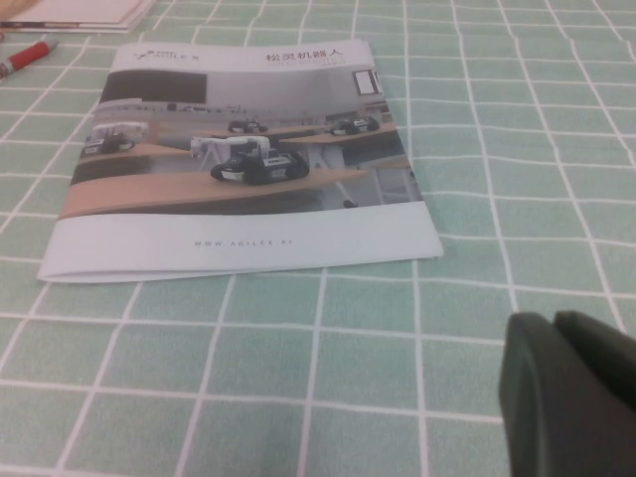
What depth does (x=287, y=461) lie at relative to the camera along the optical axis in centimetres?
23.8

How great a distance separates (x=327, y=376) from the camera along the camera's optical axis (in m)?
0.268

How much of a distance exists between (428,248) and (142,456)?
17.8 cm

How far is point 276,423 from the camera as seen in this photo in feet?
0.824

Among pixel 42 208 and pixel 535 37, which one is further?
pixel 535 37

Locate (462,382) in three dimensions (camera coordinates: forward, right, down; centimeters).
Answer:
(26.5, 6.7, 6.0)

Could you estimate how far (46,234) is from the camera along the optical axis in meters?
0.350

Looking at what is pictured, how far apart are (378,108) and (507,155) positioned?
10.1 cm

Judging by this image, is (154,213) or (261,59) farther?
(261,59)

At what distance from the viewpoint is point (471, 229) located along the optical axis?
1.126ft

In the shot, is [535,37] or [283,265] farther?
[535,37]

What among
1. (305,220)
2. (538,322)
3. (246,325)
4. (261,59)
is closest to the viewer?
(538,322)

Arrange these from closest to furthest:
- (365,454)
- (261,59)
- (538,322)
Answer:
(538,322), (365,454), (261,59)

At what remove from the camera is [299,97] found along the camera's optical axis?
461mm

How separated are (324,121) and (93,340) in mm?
228

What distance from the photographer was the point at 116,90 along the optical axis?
462 mm

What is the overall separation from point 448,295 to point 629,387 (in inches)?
8.57

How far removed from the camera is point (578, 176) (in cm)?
38.0

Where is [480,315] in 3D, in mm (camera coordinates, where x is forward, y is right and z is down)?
(294, 83, 34)

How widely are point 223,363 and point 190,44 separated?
13.82 inches

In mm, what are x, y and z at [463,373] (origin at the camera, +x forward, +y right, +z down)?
(268, 68, 57)

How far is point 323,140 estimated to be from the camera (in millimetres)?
414

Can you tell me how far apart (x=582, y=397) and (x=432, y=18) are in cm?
56.0
